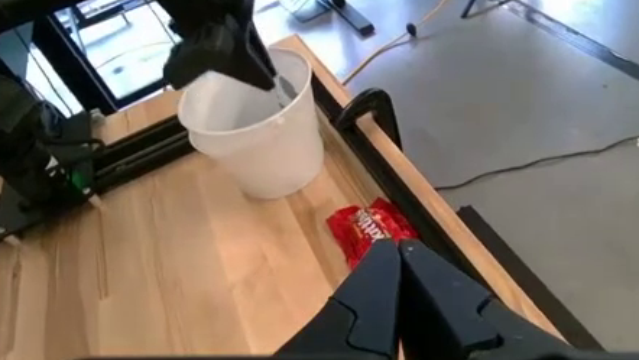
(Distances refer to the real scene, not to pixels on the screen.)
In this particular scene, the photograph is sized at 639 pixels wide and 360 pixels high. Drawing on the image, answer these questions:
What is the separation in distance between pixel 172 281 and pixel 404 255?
44.7 cm

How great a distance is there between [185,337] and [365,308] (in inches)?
16.45

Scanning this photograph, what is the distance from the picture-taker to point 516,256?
133.6 cm

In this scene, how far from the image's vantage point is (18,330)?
0.510 m

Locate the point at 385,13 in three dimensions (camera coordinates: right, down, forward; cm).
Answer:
(36.5, -90.8, 253.8)

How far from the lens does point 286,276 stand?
46.2cm

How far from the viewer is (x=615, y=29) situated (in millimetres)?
1928

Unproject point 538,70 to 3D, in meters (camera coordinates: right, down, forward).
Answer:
(0.920, -0.460, 1.891)

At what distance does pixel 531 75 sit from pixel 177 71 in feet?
6.030

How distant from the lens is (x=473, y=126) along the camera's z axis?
1771 millimetres

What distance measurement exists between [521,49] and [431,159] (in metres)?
0.756

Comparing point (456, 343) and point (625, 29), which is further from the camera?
point (625, 29)

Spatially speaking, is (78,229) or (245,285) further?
(78,229)

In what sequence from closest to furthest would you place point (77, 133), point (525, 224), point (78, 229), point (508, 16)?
point (78, 229) → point (77, 133) → point (525, 224) → point (508, 16)

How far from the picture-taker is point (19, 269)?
22.57 inches

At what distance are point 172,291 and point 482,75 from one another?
1789 millimetres

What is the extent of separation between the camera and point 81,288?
20.70 inches

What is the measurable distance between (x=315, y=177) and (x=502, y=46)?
1.839 m

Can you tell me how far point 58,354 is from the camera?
1.554ft

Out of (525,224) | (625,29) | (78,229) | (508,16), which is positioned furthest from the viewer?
(508,16)

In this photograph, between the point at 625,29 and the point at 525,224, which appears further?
the point at 625,29

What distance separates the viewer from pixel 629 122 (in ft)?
5.151

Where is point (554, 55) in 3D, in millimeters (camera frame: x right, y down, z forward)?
(1009, -533, 1927)
